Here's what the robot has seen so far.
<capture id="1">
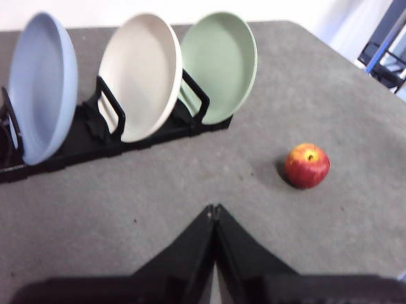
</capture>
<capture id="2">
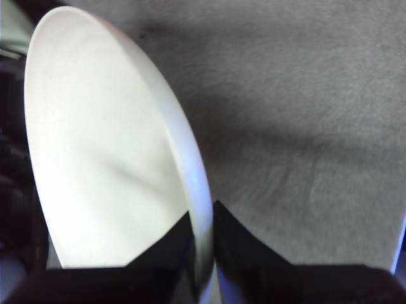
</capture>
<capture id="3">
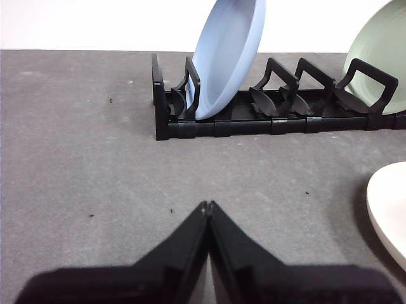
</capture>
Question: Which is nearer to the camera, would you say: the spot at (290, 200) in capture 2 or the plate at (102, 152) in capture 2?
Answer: the plate at (102, 152) in capture 2

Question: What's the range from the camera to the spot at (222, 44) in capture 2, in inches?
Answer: 10.5 inches

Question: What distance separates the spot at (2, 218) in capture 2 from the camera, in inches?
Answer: 16.0 inches

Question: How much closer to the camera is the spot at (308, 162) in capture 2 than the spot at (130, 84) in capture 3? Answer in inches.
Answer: 11.4 inches

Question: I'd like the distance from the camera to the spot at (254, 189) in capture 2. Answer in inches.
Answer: 10.1 inches

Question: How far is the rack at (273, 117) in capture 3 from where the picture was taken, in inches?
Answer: 16.4 inches

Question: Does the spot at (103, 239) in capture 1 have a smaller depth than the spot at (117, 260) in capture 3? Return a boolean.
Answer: false

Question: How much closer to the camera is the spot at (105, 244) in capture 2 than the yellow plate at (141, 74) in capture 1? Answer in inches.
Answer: 12.7 inches

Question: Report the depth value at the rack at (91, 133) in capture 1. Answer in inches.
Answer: 20.5 inches

